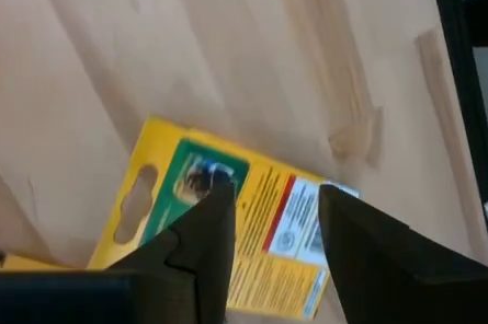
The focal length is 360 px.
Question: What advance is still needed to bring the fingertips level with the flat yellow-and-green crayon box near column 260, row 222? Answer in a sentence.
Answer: The remaining forward travel before the fingers are even with the flat yellow-and-green crayon box near column 260, row 222 is 0.037m.

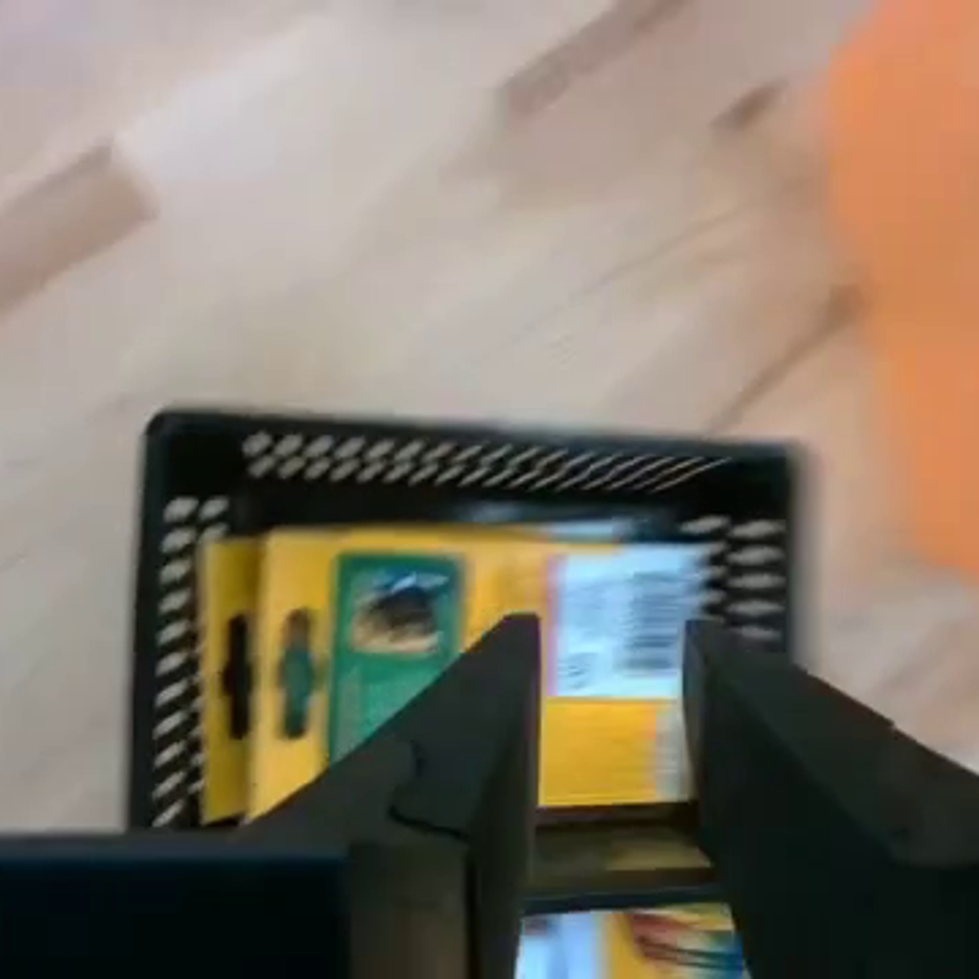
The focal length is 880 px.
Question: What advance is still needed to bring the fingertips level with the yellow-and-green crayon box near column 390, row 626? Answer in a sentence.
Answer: The remaining forward travel before the fingers are even with the yellow-and-green crayon box near column 390, row 626 is 0.098m.

